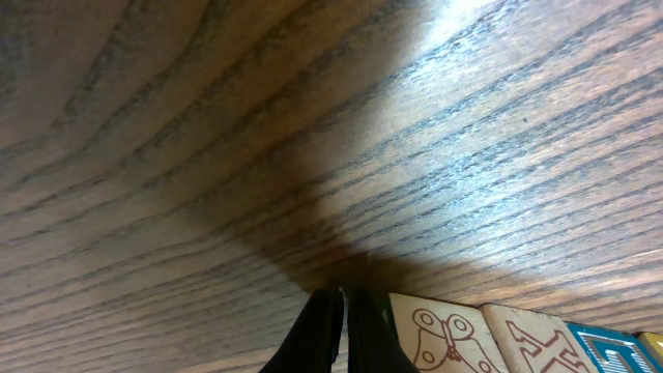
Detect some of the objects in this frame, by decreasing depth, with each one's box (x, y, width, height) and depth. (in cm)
1. wooden alphabet block: [568, 323, 94, 50], 10.3 cm
2. wooden alphabet block: [482, 305, 116, 68], 9.4 cm
3. wooden alphabet block: [390, 293, 119, 80], 8.9 cm

